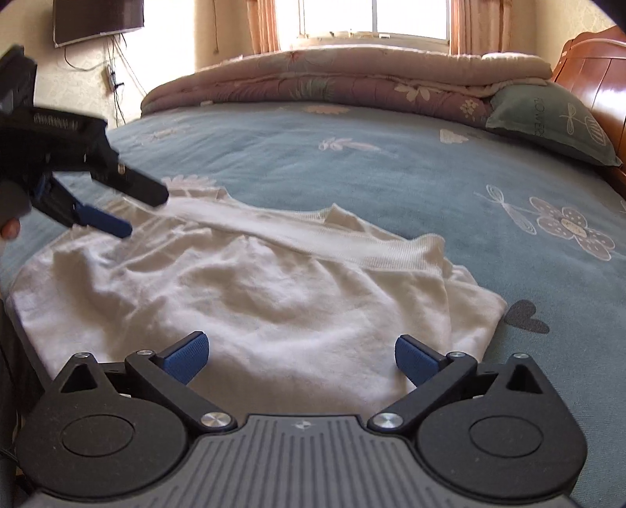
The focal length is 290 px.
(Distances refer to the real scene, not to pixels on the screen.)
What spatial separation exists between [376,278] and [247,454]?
0.17 m

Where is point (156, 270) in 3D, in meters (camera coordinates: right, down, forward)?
(-0.119, 0.002, 0.217)

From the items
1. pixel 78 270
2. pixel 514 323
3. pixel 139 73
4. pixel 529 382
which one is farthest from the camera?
pixel 139 73

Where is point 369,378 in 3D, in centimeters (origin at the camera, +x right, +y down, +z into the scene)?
(3.4, 5.7, 14.1)

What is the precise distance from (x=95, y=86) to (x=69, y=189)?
1598 millimetres

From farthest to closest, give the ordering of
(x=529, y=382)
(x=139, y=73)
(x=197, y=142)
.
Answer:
(x=139, y=73) → (x=197, y=142) → (x=529, y=382)

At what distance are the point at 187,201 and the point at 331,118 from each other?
1.706ft

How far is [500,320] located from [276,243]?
0.19 metres

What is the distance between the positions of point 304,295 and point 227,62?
1276 mm

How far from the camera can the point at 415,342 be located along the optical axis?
116 millimetres

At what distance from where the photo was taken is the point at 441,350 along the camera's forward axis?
15.3 centimetres

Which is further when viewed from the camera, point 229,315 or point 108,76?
point 108,76

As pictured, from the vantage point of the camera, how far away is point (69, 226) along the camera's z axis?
195mm

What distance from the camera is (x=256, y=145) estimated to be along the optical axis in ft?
1.72

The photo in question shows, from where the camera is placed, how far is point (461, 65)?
2.086 ft

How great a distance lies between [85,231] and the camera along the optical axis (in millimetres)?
276

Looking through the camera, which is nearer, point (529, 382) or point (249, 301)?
point (529, 382)

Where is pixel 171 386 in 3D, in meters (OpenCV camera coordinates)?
(-0.035, 0.031, 0.067)

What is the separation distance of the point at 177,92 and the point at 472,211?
1.44 metres

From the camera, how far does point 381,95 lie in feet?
2.60

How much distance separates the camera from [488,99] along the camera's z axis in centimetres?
66.2

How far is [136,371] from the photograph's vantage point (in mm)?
71

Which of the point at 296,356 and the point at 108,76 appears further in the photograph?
the point at 108,76
